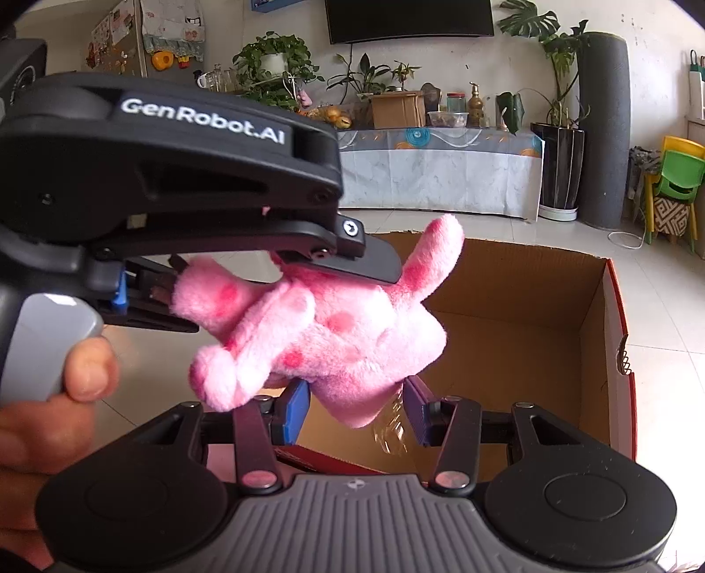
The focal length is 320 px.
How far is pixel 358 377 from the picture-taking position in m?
0.128

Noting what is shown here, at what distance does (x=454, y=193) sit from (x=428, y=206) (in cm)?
14.6

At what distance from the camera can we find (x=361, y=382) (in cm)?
12.9

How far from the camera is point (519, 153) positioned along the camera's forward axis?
118.2 centimetres

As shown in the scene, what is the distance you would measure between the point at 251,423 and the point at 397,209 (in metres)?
1.590

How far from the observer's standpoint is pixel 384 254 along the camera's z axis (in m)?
0.123

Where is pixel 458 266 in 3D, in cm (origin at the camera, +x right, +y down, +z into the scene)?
(11.0, -4.1, 33.6)

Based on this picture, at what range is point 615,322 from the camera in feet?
0.706

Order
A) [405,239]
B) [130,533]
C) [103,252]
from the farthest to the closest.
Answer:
[405,239] → [103,252] → [130,533]

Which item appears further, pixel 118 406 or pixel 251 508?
pixel 118 406

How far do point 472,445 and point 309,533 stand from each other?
0.043 meters

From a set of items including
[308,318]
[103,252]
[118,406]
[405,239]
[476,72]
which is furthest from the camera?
[476,72]

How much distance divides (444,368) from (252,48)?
1.802 meters

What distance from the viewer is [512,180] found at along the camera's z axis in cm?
126.7

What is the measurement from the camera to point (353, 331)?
0.379 ft

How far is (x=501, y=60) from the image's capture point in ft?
3.852

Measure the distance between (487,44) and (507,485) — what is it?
184.1cm

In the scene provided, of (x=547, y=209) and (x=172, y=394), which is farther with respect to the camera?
(x=547, y=209)

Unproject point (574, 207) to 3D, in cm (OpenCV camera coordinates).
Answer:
(106.8, -47.8, 128.0)

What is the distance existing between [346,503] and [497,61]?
183.5 centimetres

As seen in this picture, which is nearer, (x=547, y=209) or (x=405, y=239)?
(x=405, y=239)

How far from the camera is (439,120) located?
4.295 feet

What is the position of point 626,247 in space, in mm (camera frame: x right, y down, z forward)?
(1217, -261, 1075)
